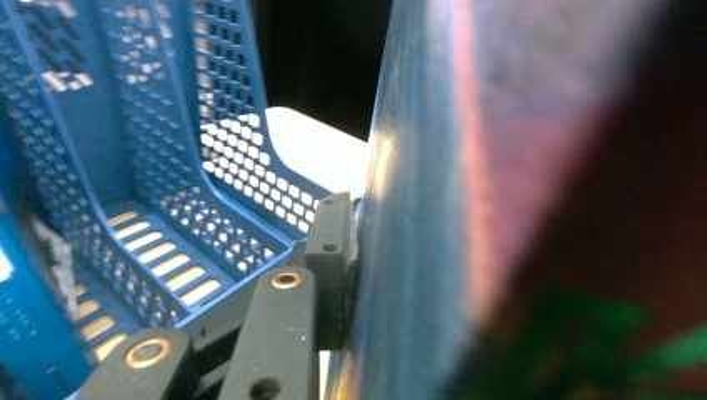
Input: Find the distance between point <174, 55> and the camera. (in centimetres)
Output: About 38.4 centimetres.
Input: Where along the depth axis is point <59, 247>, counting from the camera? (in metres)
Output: About 0.323 metres.
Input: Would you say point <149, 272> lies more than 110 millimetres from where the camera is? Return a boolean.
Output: True
